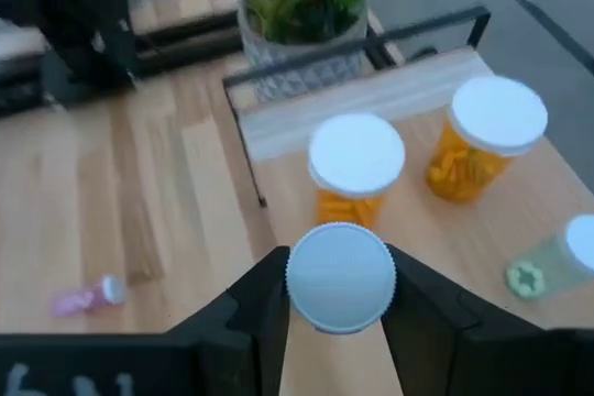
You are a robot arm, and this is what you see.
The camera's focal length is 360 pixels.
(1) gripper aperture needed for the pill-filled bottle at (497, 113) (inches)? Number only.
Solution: 1.5
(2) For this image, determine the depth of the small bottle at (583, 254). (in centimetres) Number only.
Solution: 14.2
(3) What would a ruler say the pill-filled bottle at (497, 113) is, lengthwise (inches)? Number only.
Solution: 2.8
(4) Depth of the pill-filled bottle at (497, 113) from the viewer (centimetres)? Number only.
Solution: 16.8
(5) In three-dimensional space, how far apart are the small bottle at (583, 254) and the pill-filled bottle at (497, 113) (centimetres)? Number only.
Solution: 7.1
